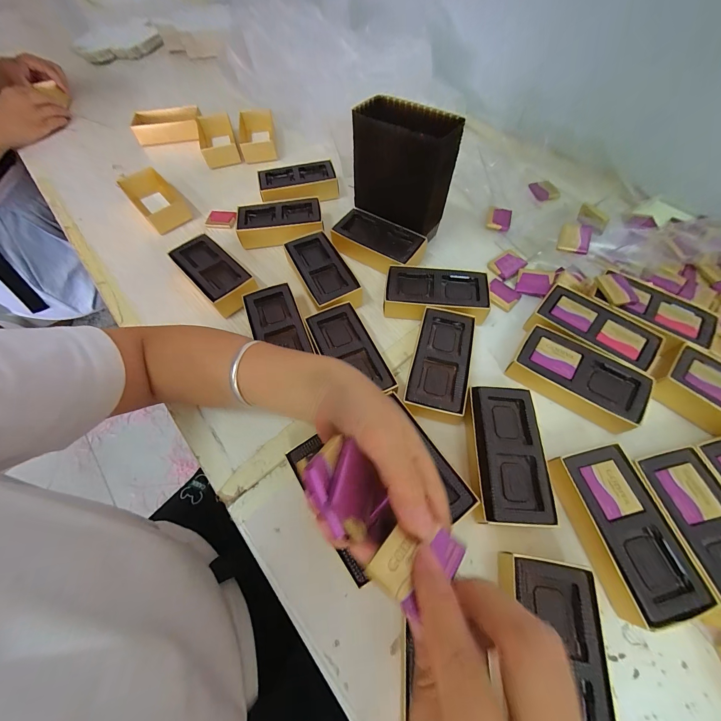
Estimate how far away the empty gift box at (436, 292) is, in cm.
35.5
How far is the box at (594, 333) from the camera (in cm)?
32.4
